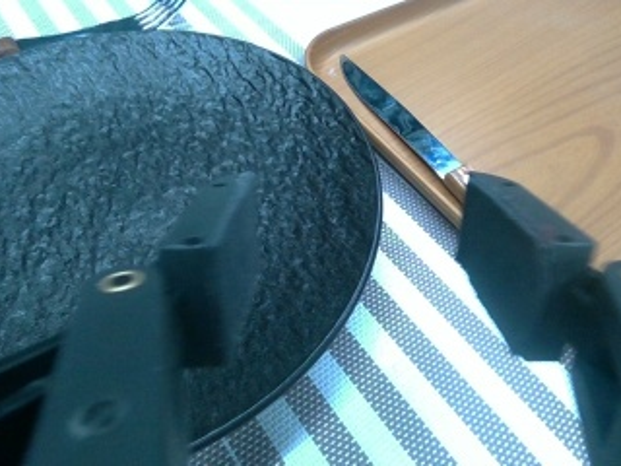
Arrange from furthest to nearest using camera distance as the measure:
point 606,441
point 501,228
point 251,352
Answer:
point 251,352
point 501,228
point 606,441

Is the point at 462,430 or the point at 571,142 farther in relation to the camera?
the point at 571,142

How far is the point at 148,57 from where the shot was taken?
0.201m

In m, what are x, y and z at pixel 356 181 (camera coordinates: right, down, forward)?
(0.019, -0.021, 0.171)

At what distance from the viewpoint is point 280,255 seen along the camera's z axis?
0.158m

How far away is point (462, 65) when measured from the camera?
22.6 cm

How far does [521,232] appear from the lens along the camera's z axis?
0.083m

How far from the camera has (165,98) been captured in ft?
0.639

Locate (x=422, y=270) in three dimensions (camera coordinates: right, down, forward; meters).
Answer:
(0.046, 0.015, 0.170)

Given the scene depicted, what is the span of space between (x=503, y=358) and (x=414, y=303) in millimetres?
38

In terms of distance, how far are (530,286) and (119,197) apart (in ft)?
0.501

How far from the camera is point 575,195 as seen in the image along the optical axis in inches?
7.22

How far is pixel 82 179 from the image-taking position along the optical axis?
0.575 feet

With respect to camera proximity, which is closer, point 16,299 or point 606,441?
point 606,441

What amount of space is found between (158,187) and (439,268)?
11.9 cm

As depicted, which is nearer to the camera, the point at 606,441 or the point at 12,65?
the point at 606,441

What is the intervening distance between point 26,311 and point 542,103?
0.247 metres

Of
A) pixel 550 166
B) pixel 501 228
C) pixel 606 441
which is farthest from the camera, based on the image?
pixel 550 166

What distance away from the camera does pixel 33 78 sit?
0.192 meters

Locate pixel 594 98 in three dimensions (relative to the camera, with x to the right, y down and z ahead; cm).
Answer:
(15.4, -7.3, 21.6)

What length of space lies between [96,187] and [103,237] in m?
0.024

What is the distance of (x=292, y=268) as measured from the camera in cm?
15.5

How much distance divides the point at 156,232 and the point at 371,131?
0.346 ft
